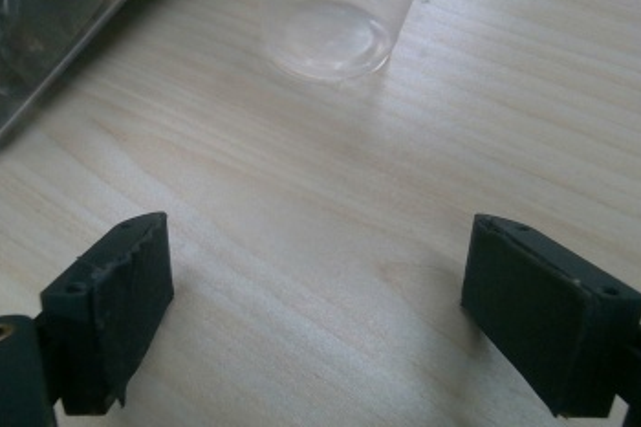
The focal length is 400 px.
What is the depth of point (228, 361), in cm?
9.5
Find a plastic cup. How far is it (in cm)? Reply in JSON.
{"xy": [332, 26], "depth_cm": 14.9}
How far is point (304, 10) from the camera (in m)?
0.153
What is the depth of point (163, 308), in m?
0.096
